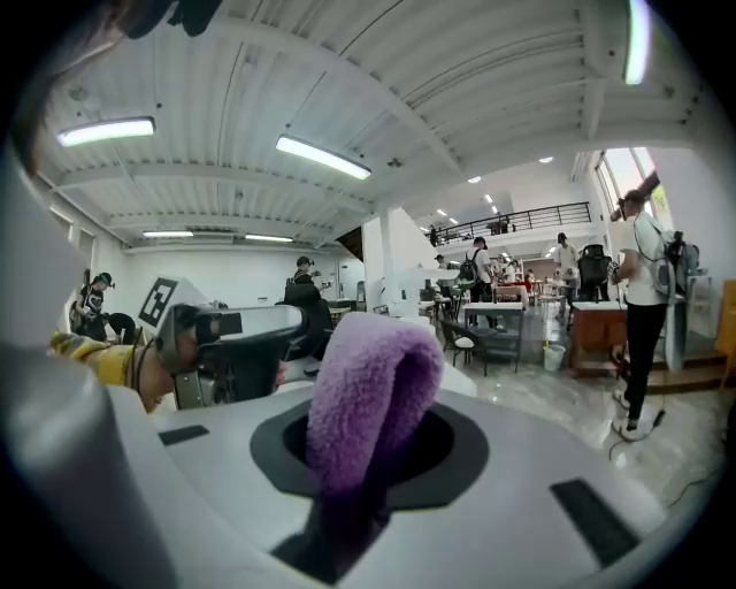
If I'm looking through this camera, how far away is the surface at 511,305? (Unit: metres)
Looks like 1.80 m.

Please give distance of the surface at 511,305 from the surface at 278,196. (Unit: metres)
That's roughly 4.16 m.

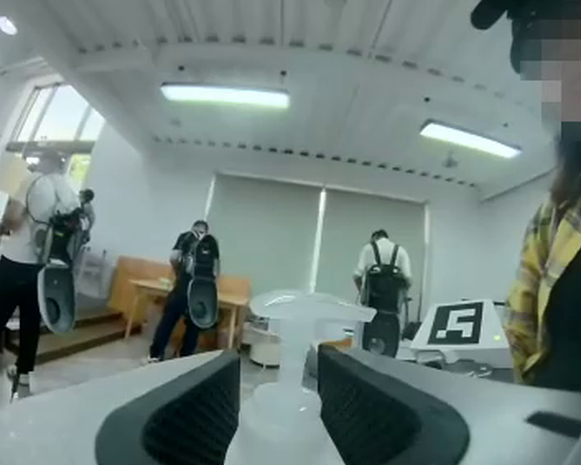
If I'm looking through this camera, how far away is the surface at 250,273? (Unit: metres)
Looks like 3.78 m.

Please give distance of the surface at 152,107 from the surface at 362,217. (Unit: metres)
That's roughly 3.50 m.

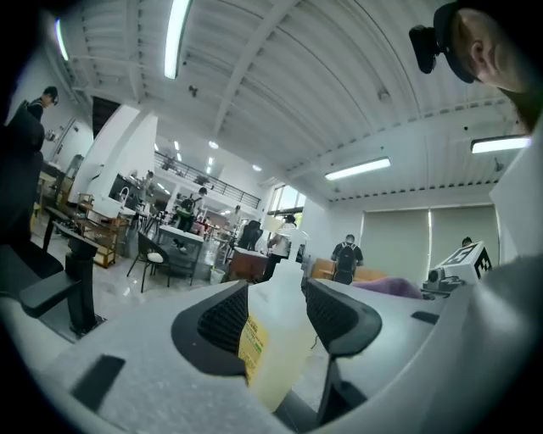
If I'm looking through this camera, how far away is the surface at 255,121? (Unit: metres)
Looks like 1.97 m.

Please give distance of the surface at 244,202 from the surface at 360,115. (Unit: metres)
That's roughly 4.74 m.

